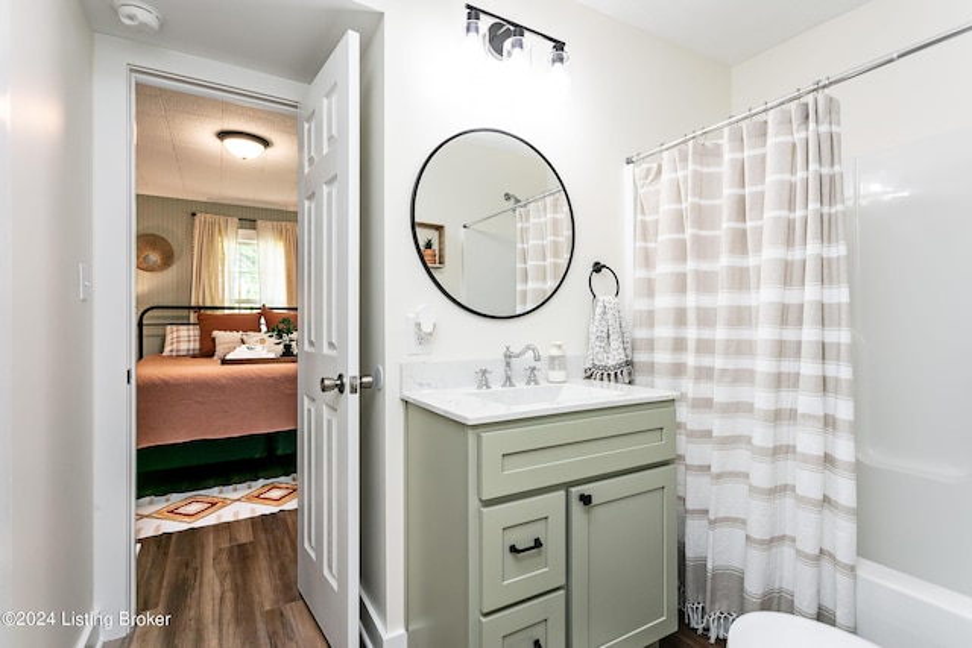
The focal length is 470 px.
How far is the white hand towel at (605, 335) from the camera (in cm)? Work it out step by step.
Opposite edges: (616, 297), (607, 382)
Actual size ~ 36.4 cm
Size in pixels = sqrt((616 - 607)**2 + (382 - 297)**2) = 85 px
Distance = focal length * actual size / size in pixels = 470 * 36.4 / 85 = 201.3 cm
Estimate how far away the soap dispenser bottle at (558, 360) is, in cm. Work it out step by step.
Opposite edges: (557, 342), (556, 383)
Actual size ~ 16.4 cm
Size in pixels = sqrt((557 - 556)**2 + (383 - 342)**2) = 41 px
Distance = focal length * actual size / size in pixels = 470 * 16.4 / 41 = 188.0 cm
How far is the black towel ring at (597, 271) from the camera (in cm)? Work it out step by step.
Opposite edges: (596, 261), (596, 298)
Actual size ~ 16.7 cm
Size in pixels = 298 - 261 = 37 px
Distance = focal length * actual size / size in pixels = 470 * 16.7 / 37 = 212.1 cm
